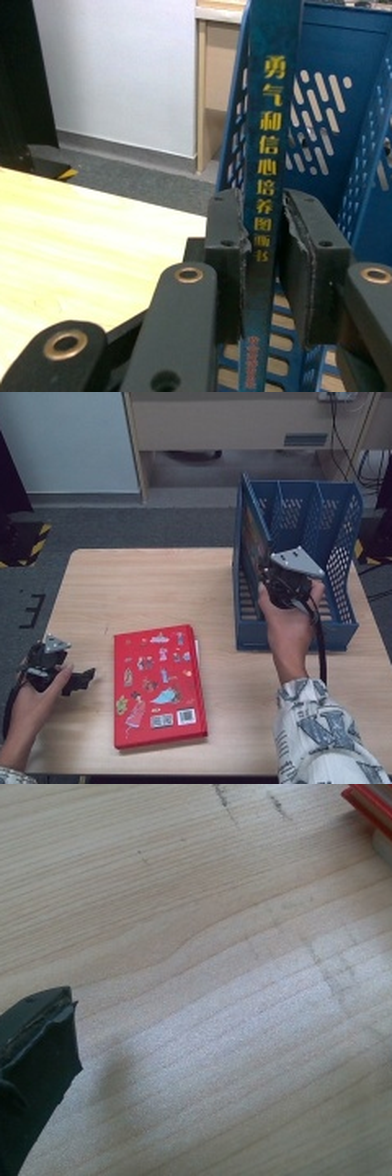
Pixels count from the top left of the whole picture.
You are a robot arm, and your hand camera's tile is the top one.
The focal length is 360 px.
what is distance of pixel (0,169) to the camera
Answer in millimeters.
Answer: approximately 560 millimeters
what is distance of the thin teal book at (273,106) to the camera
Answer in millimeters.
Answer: approximately 73 millimeters
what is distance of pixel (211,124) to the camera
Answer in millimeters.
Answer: approximately 1645 millimeters
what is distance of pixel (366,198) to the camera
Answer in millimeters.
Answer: approximately 185 millimeters
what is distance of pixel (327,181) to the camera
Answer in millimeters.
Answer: approximately 300 millimeters
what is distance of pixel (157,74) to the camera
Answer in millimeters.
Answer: approximately 1498 millimeters
